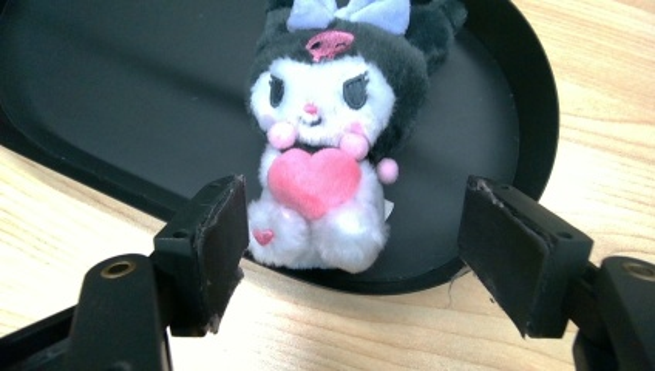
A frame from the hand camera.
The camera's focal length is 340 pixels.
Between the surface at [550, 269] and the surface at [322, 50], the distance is 0.10 m.
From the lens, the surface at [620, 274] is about 0.06 m away.
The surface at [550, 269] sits 0.07 m from the camera.
